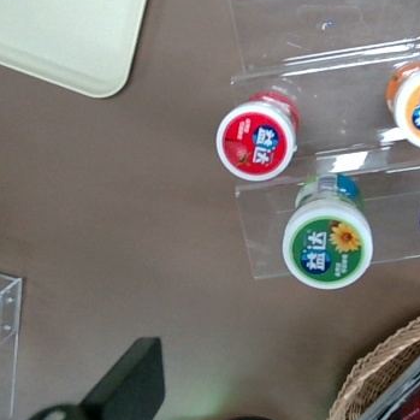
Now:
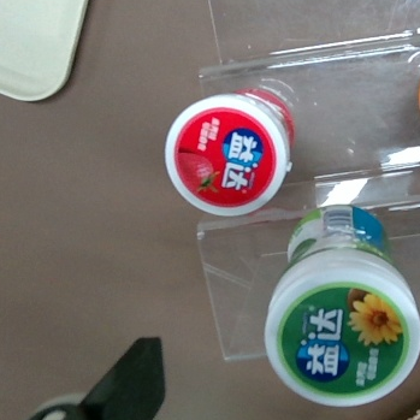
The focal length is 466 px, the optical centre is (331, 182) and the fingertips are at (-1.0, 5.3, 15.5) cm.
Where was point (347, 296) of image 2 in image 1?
[328, 224]
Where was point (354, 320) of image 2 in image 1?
[333, 238]
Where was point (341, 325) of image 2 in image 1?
[325, 241]
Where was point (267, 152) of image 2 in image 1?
[281, 139]
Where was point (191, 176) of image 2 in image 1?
[233, 155]
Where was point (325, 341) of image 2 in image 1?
[317, 250]
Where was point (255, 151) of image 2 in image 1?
[273, 139]
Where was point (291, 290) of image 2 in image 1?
[297, 222]
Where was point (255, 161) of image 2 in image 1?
[274, 146]
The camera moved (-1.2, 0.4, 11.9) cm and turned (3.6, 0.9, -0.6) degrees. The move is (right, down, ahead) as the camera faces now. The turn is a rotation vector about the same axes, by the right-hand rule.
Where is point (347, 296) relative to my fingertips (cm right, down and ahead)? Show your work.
Same point in image 1: (328, 224)
Lens distortion: small
With the camera's turn undone = (328, 224) rotated by (-3.6, -0.9, 0.6) degrees = (320, 254)
Disparity in y = 254 - 296 = -42 px
Pixels from centre = 254 - 182 = 72 px
Depth = (focal length × move down - pixels from centre × move ahead) / disparity = (466 × 0.4 - 72 × 11.9) / (-42) = (186.4 - 856.8) / (-42) = -670.4 / (-42) = 16.0 cm
Right of the camera = (x - centre x) × depth / focal length = (347 - 331) × 16.0 / 466 = 0.5 cm
Down from the camera = (y - centre y) × depth / focal length = (296 - 182) × 16.0 / 466 = 3.9 cm
Offset = (right, down, depth) - fingertips = (0.5, 3.9, 16.0) - (-1.0, 5.3, 15.5) = (1.5, -1.4, 0.5) cm
Would closing now pinch that exact spot? maybe
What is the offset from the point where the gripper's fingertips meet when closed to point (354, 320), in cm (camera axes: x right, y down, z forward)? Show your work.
Same point in image 1: (333, 238)
Lens distortion: small
With the camera's turn undone = (333, 238) rotated by (-3.6, -0.9, 0.6) degrees = (325, 268)
Disparity in y = 268 - 320 = -52 px
Pixels from centre = 268 - 182 = 86 px
Depth = (focal length × move down - pixels from centre × move ahead) / disparity = (466 × 0.4 - 86 × 11.9) / (-52) = (186.4 - 1023.4) / (-52) = -837 / (-52) = 16.1 cm
Right of the camera = (x - centre x) × depth / focal length = (354 - 331) × 16.1 / 466 = 0.8 cm
Down from the camera = (y - centre y) × depth / focal length = (320 - 182) × 16.1 / 466 = 4.8 cm
Offset = (right, down, depth) - fingertips = (0.8, 4.8, 16.1) - (-1.0, 5.3, 15.5) = (1.8, -0.5, 0.6) cm
Would closing now pinch that exact spot? maybe
